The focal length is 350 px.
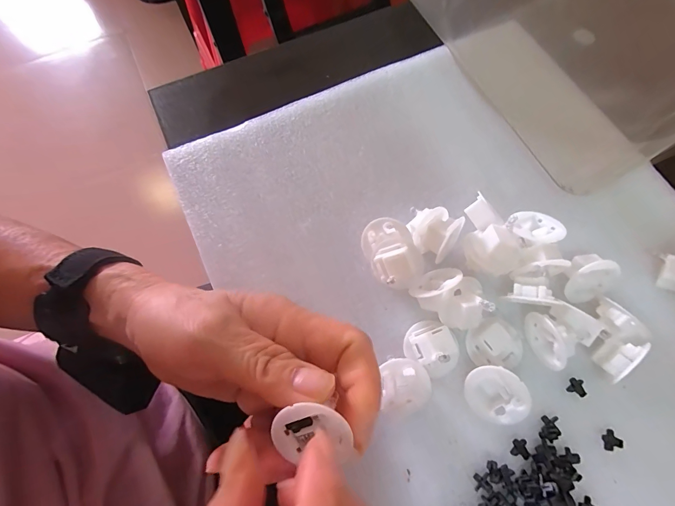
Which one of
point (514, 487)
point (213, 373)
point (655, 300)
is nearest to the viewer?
point (213, 373)

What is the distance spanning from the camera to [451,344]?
201 millimetres

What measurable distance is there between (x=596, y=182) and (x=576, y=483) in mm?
191

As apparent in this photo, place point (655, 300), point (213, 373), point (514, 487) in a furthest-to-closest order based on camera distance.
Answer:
point (655, 300), point (514, 487), point (213, 373)

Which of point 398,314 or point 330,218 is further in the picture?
point 330,218

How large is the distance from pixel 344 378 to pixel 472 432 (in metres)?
0.100

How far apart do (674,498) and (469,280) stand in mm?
157

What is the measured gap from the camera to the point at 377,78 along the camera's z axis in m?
0.280

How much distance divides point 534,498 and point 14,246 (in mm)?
328

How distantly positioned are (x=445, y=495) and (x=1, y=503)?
23.7 cm

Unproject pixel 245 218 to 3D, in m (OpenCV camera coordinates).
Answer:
(-0.065, -0.024, 0.248)

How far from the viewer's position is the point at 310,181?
0.844 ft

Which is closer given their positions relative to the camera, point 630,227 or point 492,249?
point 492,249

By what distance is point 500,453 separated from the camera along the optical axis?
0.640 ft

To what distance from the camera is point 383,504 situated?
18.9cm

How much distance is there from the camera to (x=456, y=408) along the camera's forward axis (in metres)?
0.204

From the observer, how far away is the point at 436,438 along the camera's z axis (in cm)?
20.0

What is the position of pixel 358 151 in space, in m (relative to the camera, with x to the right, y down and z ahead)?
(0.016, -0.076, 0.263)

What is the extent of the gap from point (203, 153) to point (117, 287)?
122 millimetres

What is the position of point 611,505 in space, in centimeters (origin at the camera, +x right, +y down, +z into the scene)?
(14.5, 13.3, 18.6)

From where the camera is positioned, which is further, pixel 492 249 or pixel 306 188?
pixel 306 188

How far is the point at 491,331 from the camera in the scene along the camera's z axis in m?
0.206

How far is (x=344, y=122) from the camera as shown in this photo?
271 millimetres
